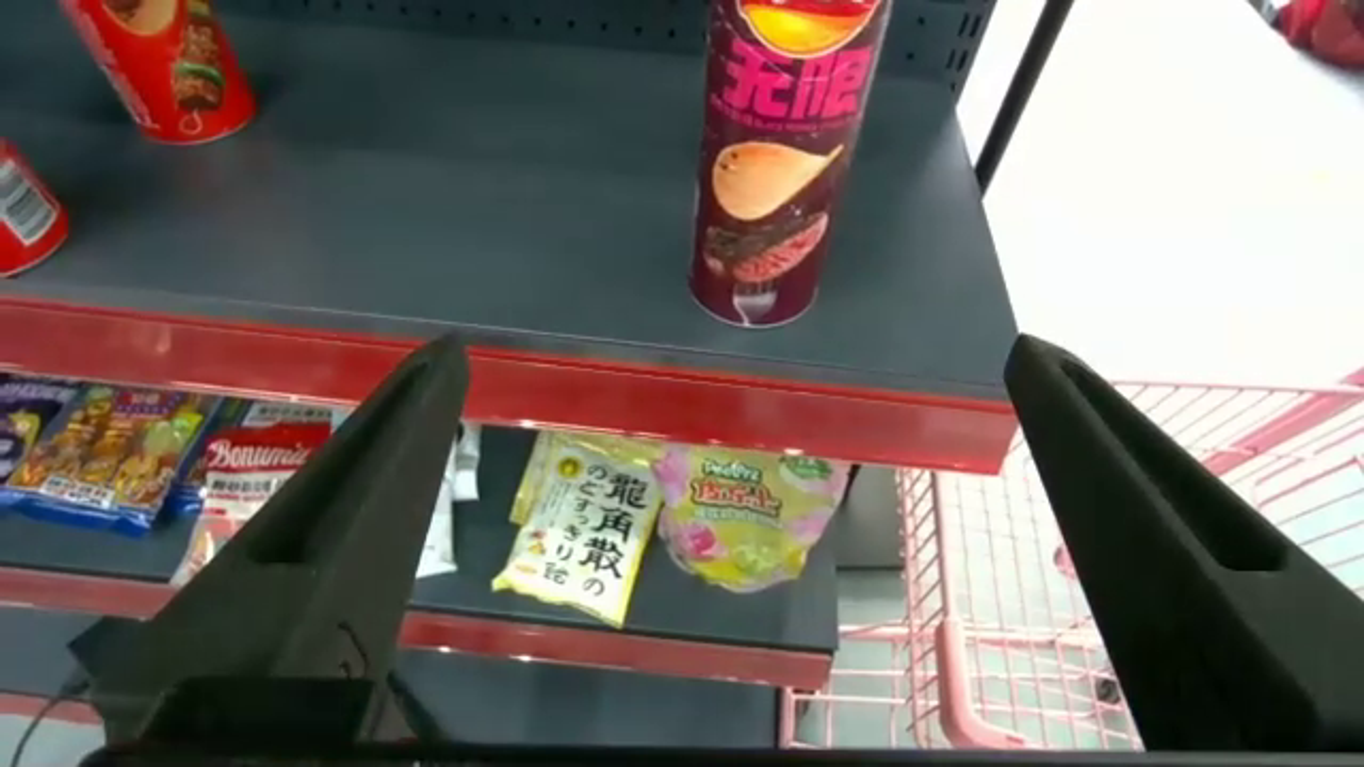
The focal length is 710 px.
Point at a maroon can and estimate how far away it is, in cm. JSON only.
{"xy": [793, 54], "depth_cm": 23.4}
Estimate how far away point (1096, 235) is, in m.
1.920
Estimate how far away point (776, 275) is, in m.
0.313
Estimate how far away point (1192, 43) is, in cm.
254.1
